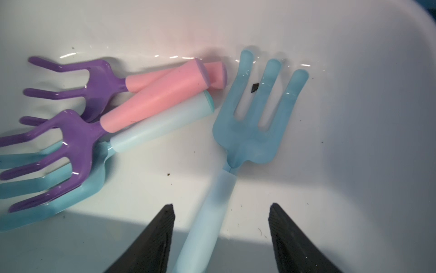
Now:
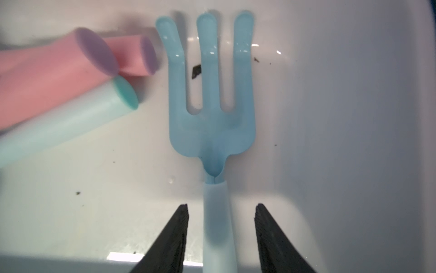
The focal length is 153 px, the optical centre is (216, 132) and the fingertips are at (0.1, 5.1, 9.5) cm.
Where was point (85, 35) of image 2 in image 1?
[199, 62]
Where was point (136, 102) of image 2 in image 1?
[213, 107]
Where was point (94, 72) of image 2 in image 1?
[202, 84]
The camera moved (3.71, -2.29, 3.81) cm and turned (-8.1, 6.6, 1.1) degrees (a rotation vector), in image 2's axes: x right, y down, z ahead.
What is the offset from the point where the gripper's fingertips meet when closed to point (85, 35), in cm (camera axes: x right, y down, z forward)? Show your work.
Same point in image 1: (199, 62)
Lens distortion: small
Corrected for the turn = (199, 62) rotated by (8.1, -6.6, -1.1) degrees = (177, 32)
Disparity in x = 177 − 85 = 92 px
Pixels from centre = 177 − 216 = -39 px
Depth = (focal length × move right − pixels from centre × move ahead) ÷ disparity = (153 × 3.71 − (-39) × 3.81) ÷ 92 = (567.63 − (-148.59)) ÷ 92 = 716.22 ÷ 92 = 7.8 cm
Right of the camera ≈ -6.7 cm
Down from the camera ≈ -4.6 cm
From the fingertips = (right, down, depth) − fingertips = (-6.7, -4.6, 7.8) − (0.1, 5.1, 9.5) = (-6.8, -9.7, -1.7) cm
If I closed now, would that point be between the fingertips? no
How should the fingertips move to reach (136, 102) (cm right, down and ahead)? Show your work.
Same point in image 1: (213, 107)
Lens distortion: small
Corrected for the turn = (213, 107) rotated by (8.1, -6.6, -1.1) degrees = (194, 84)
Disparity in x = 194 − 136 = 58 px
Pixels from centre = 194 − 216 = -22 px
Depth = (focal length × move right − pixels from centre × move ahead) ÷ disparity = (153 × 3.71 − (-22) × 3.81) ÷ 58 = (567.63 − (-83.82)) ÷ 58 = 651.45 ÷ 58 = 11.2 cm
Right of the camera ≈ -5.9 cm
Down from the camera ≈ -2.0 cm
From the fingertips = (right, down, depth) − fingertips = (-5.9, -2.0, 11.2) − (0.1, 5.1, 9.5) = (-6.0, -7.1, 1.7) cm
If I closed now, would that point be between the fingertips? no
